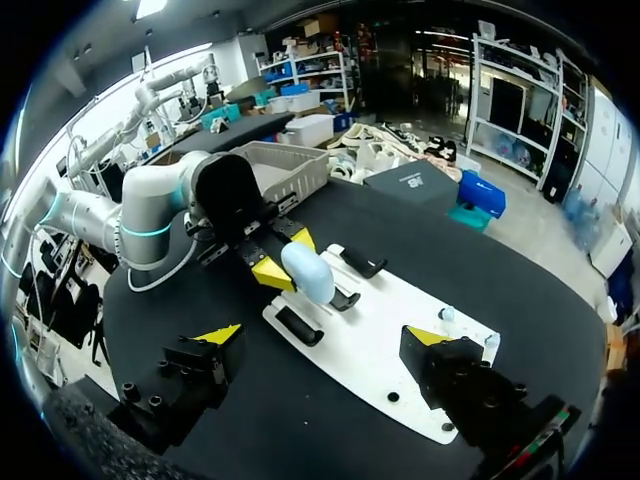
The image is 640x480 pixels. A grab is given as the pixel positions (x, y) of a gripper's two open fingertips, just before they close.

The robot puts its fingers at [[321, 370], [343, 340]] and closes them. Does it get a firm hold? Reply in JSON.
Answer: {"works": false, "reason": "slips"}

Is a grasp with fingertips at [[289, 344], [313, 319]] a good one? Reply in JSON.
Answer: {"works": true}

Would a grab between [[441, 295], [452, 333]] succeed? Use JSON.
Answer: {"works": true}

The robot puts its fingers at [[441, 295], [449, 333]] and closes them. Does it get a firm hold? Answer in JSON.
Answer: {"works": true}

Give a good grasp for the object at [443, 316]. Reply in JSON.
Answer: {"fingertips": [[443, 302], [450, 326]]}

